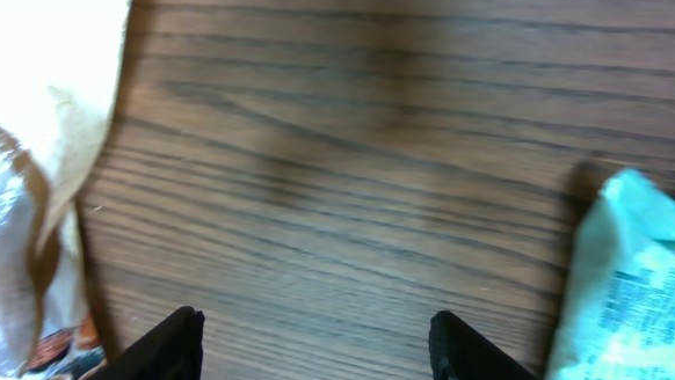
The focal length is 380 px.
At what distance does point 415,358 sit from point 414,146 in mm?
79

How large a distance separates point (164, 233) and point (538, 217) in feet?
0.40

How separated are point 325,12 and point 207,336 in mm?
126

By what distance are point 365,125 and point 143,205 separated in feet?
0.27

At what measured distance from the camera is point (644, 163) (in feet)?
0.33

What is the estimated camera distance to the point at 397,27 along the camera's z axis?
0.10 m

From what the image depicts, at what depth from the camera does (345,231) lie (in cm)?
12.2

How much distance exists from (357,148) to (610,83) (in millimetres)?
66

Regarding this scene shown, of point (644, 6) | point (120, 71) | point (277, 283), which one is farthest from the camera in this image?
point (277, 283)

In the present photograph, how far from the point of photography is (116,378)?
0.197 feet

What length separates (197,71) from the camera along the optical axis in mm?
109

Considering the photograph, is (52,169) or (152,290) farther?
(152,290)

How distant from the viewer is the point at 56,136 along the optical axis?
0.10 m

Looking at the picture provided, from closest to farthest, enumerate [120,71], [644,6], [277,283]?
[644,6] → [120,71] → [277,283]

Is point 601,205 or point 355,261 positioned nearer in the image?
point 601,205

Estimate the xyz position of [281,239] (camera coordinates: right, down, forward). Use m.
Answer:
(-0.019, 0.017, 0.126)

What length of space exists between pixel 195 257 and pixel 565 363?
0.12m

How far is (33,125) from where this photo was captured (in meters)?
0.10

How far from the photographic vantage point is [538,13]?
9.2 centimetres

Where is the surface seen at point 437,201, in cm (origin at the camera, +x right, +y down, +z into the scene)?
(3.0, 0.3, 11.4)

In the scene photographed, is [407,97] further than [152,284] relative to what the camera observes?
No

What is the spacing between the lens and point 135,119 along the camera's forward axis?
0.12 meters

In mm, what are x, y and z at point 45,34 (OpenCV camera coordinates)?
(-71, -38, 89)
